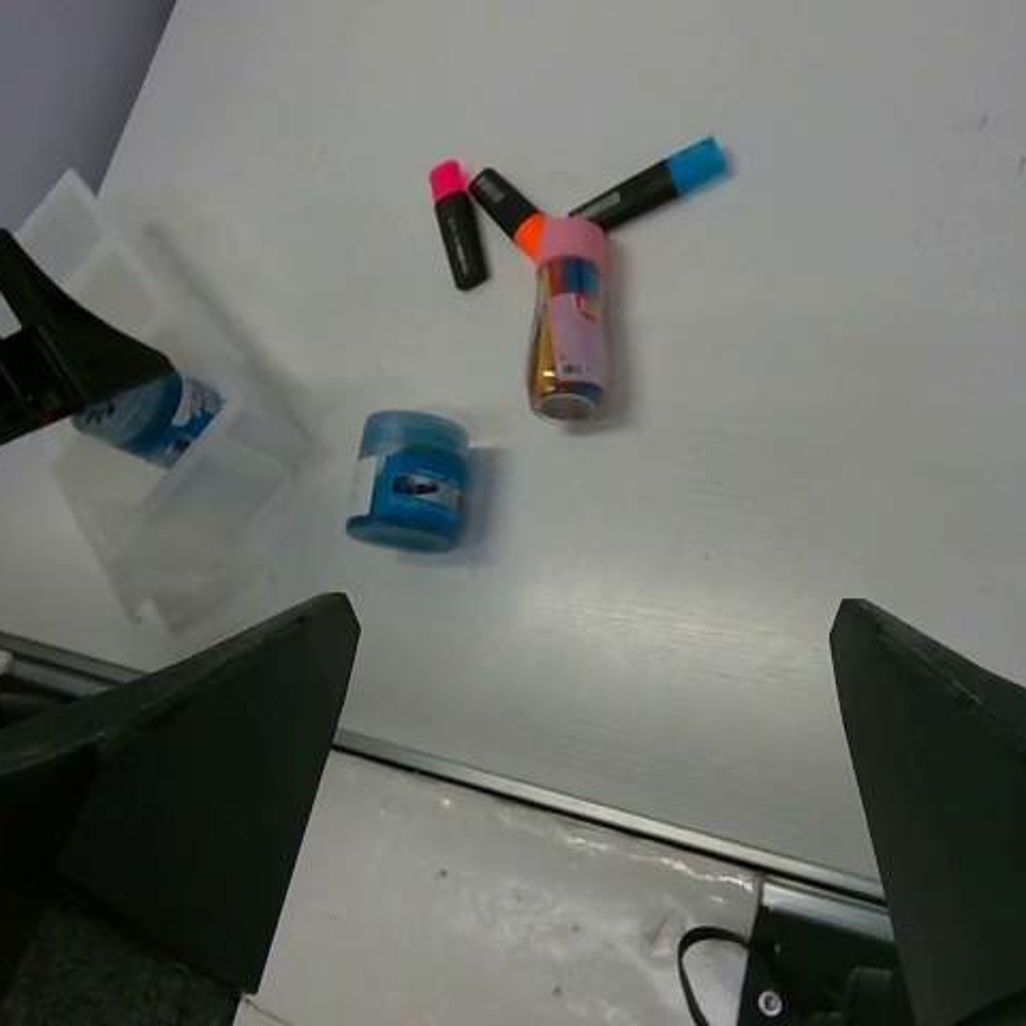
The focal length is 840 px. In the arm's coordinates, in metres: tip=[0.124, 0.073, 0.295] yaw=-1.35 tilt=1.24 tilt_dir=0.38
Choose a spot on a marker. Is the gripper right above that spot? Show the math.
Marker: pixel (695, 165)
Going straight down, the gripper lands at: (862, 730)
Error right in the image ≈ -0.068 m
Error up in the image ≈ 0.334 m
Image right, in the arm's axes = (cos(yaw), sin(yaw)) = (cos(-1.35), sin(-1.35)) = (0.219, -0.976)
Image up, in the arm's axes = (-sin(yaw), cos(yaw)) = (0.976, 0.219)
Move = error right · image right + error up · image up = -0.068 · (0.219, -0.976) + 0.334 · (0.976, 0.219) = (0.311, 0.140) m
New position = tip + move = (0.124, 0.073) + (0.311, 0.140) = (0.435, 0.213) m
Distance to move = √(0.311² + 0.140²) = 0.341 m
Lined up (within 0.02 m)? 0.341 ≥ 0.02, so no
